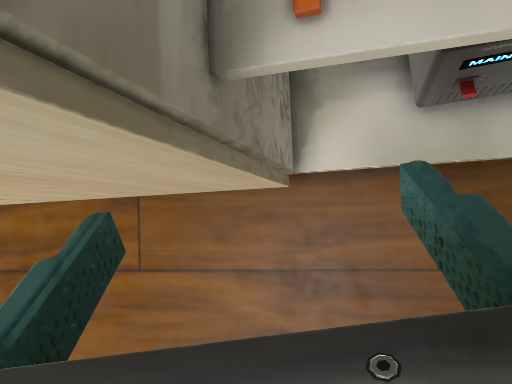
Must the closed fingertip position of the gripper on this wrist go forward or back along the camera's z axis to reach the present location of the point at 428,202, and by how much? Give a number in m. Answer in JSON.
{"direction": "back", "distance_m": 0.035}

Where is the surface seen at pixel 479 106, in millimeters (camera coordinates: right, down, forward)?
(286, -109, 501)

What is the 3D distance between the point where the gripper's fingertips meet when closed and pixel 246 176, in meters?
0.267

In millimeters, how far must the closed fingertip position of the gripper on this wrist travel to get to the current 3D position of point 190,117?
115

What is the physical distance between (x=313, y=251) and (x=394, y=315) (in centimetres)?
15.6

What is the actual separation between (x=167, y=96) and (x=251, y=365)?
0.594ft

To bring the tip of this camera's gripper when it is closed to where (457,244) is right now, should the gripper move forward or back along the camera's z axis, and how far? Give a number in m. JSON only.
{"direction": "back", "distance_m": 0.052}

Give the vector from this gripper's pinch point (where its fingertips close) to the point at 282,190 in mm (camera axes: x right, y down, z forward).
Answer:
(46, -10, 514)

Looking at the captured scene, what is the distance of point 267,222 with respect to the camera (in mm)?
671

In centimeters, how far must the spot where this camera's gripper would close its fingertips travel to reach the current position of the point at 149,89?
9.1

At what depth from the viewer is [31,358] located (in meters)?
0.099

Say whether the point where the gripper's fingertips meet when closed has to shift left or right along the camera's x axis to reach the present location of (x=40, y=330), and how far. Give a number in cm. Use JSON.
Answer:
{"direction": "left", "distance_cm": 5.7}

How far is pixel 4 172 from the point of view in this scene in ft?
1.043

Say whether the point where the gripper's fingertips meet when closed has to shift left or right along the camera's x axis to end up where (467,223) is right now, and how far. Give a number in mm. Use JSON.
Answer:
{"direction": "right", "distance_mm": 56}

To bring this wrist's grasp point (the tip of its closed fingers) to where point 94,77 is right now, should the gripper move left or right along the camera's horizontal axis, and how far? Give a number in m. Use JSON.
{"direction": "left", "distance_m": 0.070}

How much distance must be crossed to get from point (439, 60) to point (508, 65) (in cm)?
8.5

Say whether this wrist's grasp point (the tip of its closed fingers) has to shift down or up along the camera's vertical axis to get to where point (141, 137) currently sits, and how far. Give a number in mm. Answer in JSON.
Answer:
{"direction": "up", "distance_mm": 36}

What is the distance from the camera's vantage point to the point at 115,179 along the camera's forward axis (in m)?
0.398

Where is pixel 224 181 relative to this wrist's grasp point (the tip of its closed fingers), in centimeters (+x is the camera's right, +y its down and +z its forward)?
(-3.6, -1.9, 31.0)

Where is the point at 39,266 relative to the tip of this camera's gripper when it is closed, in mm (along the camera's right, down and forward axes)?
(-68, 16, -29)
